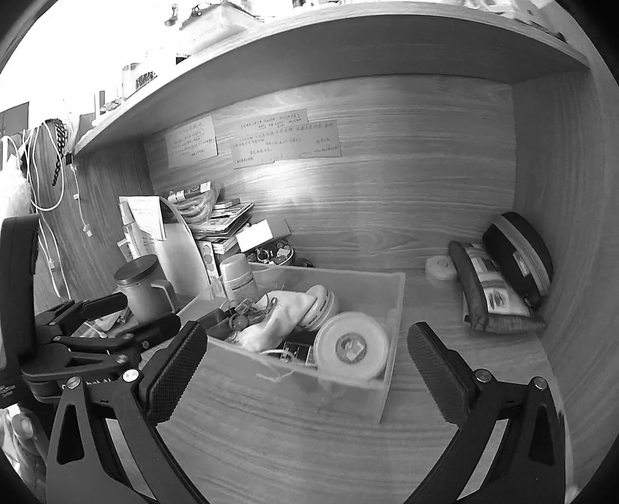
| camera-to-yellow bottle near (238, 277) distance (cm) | 31.9 |
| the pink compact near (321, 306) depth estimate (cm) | 28.3 |
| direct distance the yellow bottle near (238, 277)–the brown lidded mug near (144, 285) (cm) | 16.1 |
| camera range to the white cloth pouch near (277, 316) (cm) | 27.1 |
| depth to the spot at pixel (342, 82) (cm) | 30.3 |
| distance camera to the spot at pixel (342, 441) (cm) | 17.8 |
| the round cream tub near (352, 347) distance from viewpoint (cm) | 20.1 |
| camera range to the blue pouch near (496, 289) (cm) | 23.4 |
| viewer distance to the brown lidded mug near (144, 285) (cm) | 30.8 |
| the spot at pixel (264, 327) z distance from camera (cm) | 26.4 |
